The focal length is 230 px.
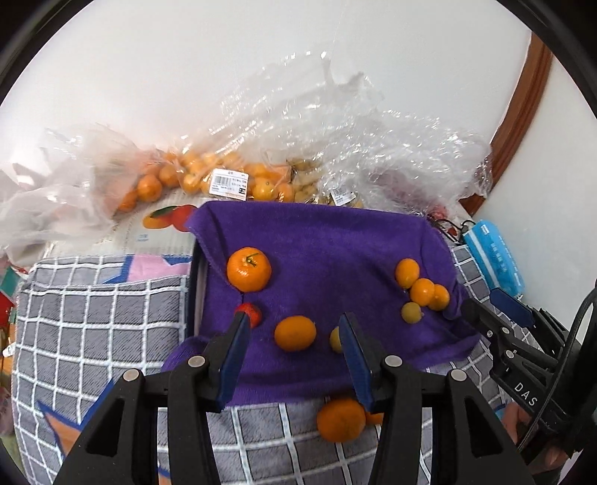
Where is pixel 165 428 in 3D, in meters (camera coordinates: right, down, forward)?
(-0.106, 0.140, 0.128)

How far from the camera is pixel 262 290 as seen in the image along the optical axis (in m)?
0.230

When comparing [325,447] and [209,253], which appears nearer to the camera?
[325,447]

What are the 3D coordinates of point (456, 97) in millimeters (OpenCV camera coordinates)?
(335, -334, 294)

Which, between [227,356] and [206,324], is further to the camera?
[206,324]

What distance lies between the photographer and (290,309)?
0.225m

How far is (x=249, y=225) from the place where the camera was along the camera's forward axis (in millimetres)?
262

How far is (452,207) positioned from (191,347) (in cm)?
50.2

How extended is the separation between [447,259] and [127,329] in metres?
0.406

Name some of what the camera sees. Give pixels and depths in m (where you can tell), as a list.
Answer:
- small red fruit (251, 312)
- yellow-green fruit (336, 340)
- purple towel (328, 246): 0.283 m
- stemmed tangerine (249, 269): 0.203 m
- grey checked blanket (93, 317)

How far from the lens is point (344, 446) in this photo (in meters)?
0.153

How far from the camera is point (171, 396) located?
0.180 feet

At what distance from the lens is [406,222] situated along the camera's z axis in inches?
12.18

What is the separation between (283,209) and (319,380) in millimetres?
191

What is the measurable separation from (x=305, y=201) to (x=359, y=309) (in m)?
0.157

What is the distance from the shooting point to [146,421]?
0.049m

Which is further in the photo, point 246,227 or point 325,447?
point 246,227

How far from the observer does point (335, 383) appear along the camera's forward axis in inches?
6.27
